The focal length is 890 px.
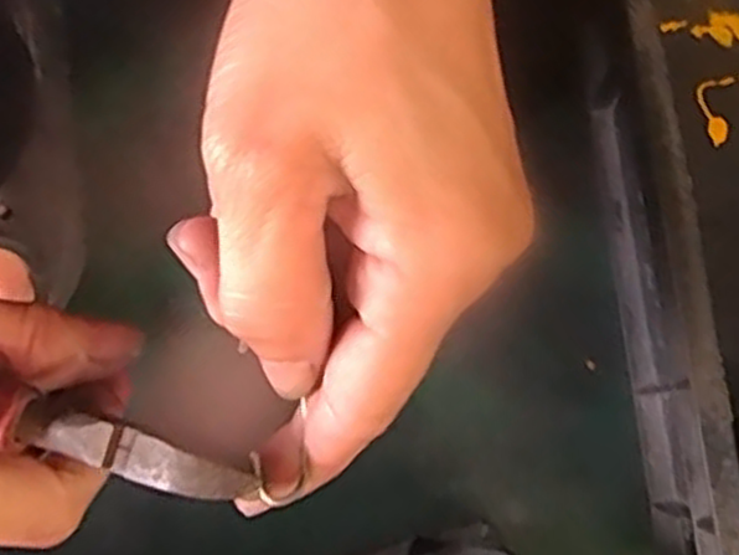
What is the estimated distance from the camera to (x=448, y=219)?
0.521 feet

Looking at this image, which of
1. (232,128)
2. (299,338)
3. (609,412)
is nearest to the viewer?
(232,128)

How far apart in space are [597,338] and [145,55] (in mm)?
295

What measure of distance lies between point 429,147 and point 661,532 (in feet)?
1.085

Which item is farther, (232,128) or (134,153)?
(134,153)

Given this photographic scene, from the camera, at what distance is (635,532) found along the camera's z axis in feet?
1.458

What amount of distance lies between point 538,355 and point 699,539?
0.463 ft

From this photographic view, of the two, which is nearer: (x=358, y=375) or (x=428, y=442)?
(x=358, y=375)

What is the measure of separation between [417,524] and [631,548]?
105mm

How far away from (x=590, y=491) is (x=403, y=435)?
98 mm

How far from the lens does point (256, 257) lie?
165 mm

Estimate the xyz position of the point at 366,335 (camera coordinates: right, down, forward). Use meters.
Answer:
(0.000, 0.010, 0.174)

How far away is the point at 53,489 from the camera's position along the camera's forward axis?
0.235 meters

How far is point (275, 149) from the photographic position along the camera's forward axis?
0.152 m

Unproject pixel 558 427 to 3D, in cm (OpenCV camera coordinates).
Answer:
(9.8, 7.5, 46.1)

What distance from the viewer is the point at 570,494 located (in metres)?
0.453

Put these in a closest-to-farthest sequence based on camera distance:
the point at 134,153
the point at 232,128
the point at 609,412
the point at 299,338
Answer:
the point at 232,128 → the point at 299,338 → the point at 609,412 → the point at 134,153

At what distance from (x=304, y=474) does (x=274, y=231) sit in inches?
2.30

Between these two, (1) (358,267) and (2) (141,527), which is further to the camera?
(2) (141,527)

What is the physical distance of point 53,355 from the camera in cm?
22.8

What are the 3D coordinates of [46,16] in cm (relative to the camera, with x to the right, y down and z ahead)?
(-18.0, -14.7, 49.6)

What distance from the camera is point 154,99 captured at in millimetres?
506

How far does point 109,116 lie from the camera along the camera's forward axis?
1.649ft
